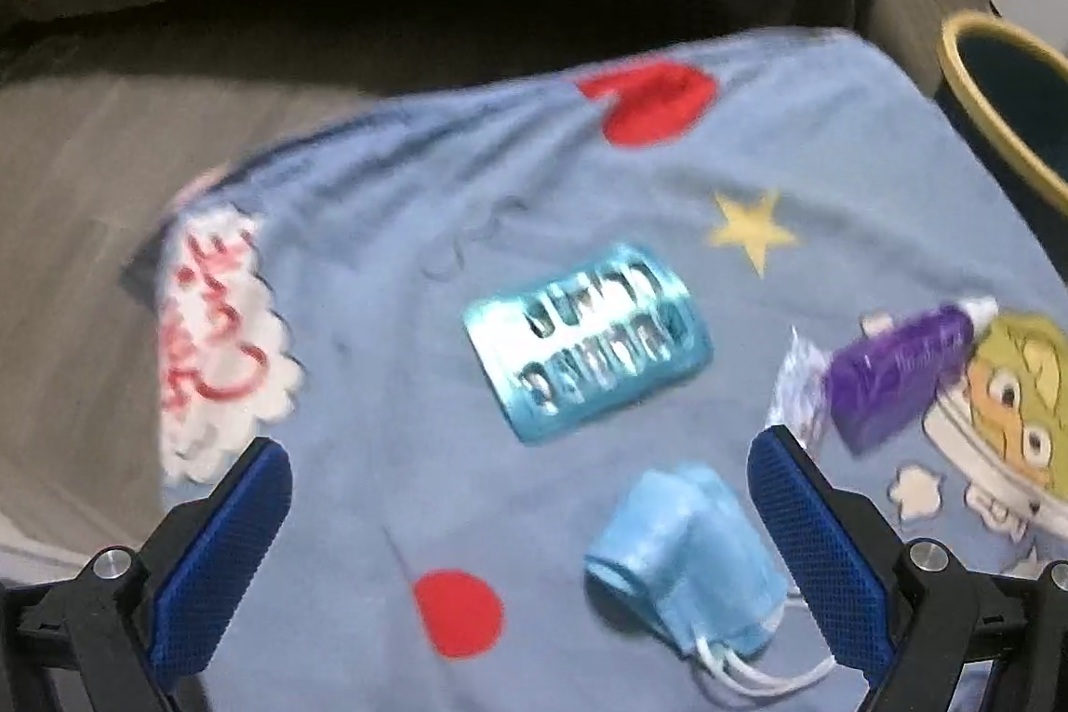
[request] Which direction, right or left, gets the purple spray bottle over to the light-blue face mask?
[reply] Left
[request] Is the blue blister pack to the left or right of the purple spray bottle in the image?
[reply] Left
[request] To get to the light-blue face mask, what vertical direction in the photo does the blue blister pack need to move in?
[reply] Down
